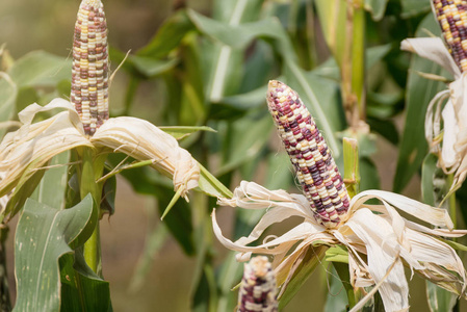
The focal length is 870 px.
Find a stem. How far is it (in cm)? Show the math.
Location: (96, 191)
Opposite edges: (89, 148), (98, 275)
Size in pixels = √((98 - 89)² + (275 - 148)²) = 127 px
Actual size ≈ 13.4 cm
Distance from the camera = focal length · actual size / size in pixels = 870 · 13.4 / 127 = 91.8 cm
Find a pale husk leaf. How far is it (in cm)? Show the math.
Location: (150, 149)
Opposite edges: (104, 123), (199, 177)
Size in pixels = √((199 - 104)² + (177 - 123)²) = 109 px
Actual size ≈ 11.3 cm
Distance from the camera = focal length · actual size / size in pixels = 870 · 11.3 / 109 = 90.2 cm
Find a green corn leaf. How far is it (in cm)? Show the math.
Location: (416, 111)
Opposite edges: (399, 190), (431, 16)
Size in pixels = √((431 - 399)² + (190 - 16)²) = 177 px
Actual size ≈ 26.3 cm
Distance from the camera = focal length · actual size / size in pixels = 870 · 26.3 / 177 = 129.3 cm
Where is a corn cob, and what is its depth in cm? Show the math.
Location: (309, 155)
Opposite edges: (275, 80), (339, 223)
Size in pixels = √((339 - 275)² + (223 - 80)²) = 157 px
Actual size ≈ 15.3 cm
Distance from the camera = focal length · actual size / size in pixels = 870 · 15.3 / 157 = 84.8 cm
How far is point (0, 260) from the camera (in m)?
1.057
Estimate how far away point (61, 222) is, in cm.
87.4
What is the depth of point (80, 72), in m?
0.903
